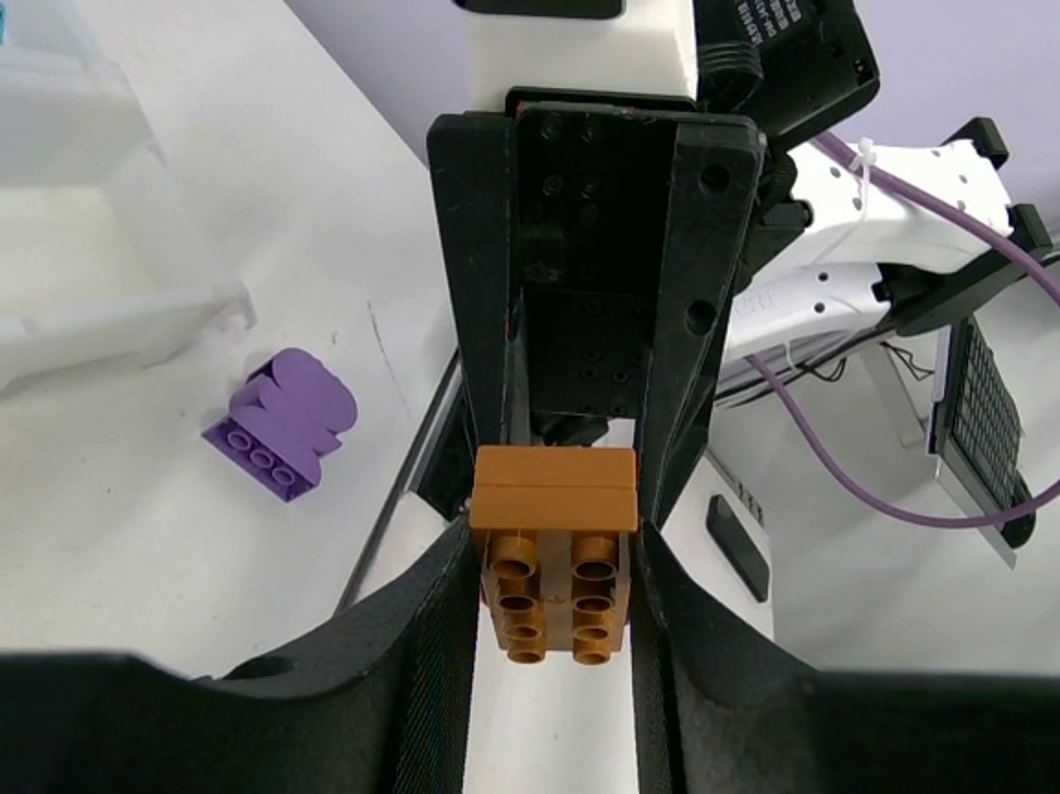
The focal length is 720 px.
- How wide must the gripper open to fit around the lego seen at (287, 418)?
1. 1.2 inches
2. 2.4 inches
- 2. 2.4 inches
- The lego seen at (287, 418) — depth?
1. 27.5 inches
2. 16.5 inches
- 2. 16.5 inches
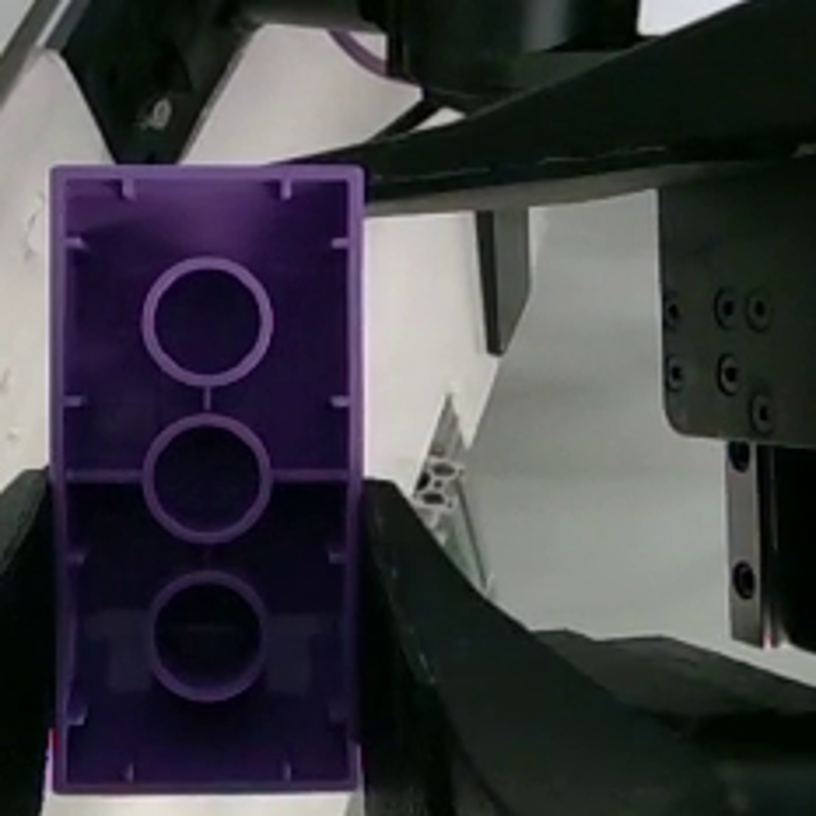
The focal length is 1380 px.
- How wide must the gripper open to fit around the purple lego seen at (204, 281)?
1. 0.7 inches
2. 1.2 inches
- 2. 1.2 inches
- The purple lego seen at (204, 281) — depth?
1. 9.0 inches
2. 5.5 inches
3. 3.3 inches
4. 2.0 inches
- 2. 5.5 inches
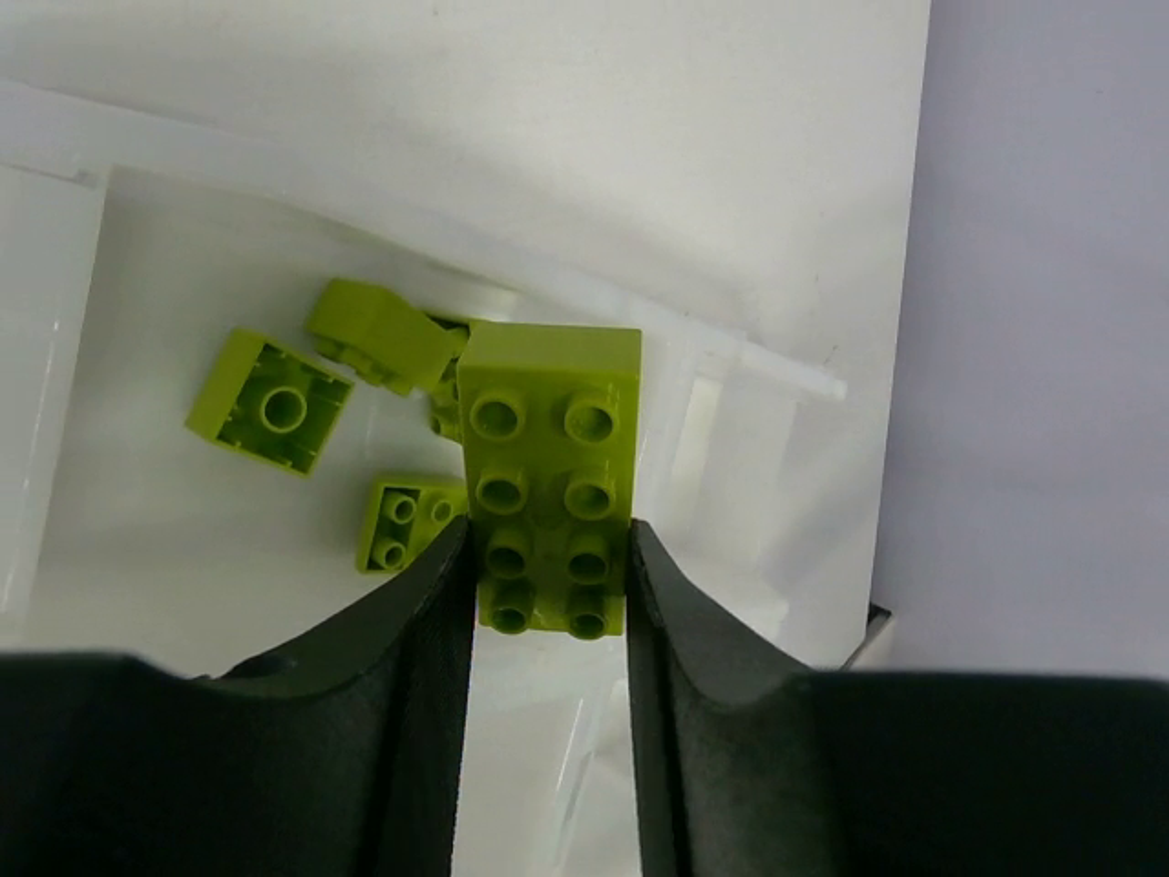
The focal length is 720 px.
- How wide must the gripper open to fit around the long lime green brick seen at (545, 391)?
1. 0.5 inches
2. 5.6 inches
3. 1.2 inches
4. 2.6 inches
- 3. 1.2 inches
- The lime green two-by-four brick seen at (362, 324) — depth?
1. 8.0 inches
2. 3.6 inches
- 1. 8.0 inches
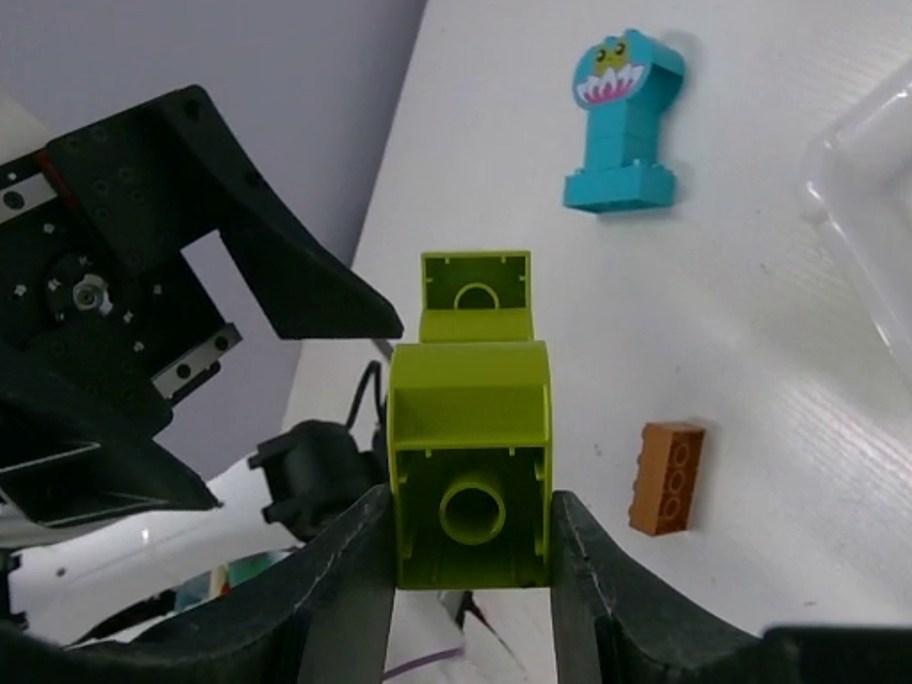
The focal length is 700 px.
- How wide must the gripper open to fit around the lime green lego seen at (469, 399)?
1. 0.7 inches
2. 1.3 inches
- 2. 1.3 inches
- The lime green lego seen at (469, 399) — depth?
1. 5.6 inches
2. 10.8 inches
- 1. 5.6 inches
